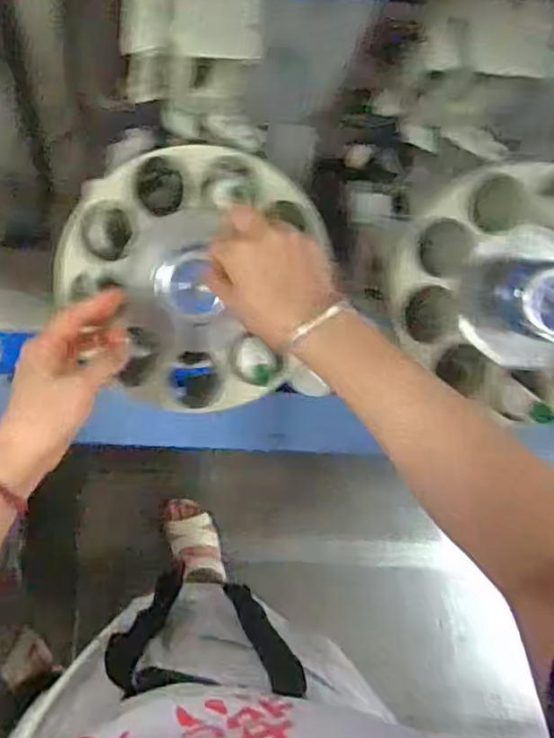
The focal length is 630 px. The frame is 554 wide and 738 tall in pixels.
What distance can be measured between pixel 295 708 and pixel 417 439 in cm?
16.6

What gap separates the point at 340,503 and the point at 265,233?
905mm

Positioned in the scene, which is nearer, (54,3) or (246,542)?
(54,3)

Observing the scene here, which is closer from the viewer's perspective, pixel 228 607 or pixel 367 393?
pixel 367 393

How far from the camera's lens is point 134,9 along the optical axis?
58.5 cm

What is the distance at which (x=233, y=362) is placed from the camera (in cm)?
60.8

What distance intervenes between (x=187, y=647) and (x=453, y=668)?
795mm

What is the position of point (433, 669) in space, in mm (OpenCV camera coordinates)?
(251, 497, 1224)

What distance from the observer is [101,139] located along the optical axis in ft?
2.750

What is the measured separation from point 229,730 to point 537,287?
0.439 meters

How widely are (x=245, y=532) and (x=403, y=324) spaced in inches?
33.97

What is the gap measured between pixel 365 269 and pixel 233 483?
73.5 cm

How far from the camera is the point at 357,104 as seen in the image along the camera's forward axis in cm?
79.6

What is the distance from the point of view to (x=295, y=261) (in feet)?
1.533

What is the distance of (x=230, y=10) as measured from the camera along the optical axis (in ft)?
1.892

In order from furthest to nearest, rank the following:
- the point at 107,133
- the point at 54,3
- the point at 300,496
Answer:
the point at 300,496, the point at 107,133, the point at 54,3

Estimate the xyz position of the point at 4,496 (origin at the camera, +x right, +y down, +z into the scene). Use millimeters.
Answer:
(-171, 78, 387)

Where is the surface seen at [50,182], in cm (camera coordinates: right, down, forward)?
(-32.6, -27.0, 83.3)

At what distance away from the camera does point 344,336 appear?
453 mm

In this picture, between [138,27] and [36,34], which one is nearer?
[138,27]

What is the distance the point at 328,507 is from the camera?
130.2 centimetres

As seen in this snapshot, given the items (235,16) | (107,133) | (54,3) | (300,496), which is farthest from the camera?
(300,496)

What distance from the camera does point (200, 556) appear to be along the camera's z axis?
4.178 feet
